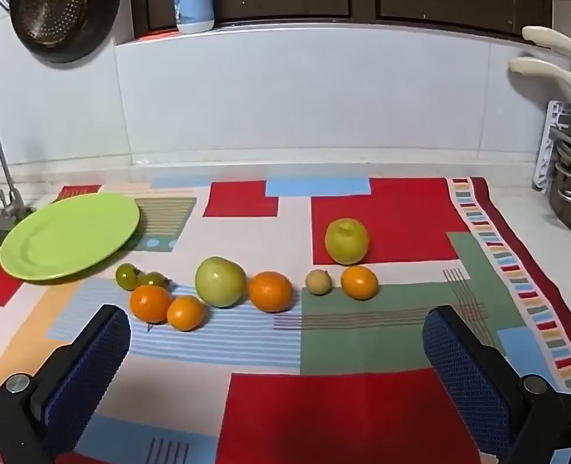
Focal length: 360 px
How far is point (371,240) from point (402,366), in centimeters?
18.9
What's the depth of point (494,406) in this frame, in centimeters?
6.6
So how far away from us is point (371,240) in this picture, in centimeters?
43.7
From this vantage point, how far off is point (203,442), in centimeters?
22.6
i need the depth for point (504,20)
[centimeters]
46.4
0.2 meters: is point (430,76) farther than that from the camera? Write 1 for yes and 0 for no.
1
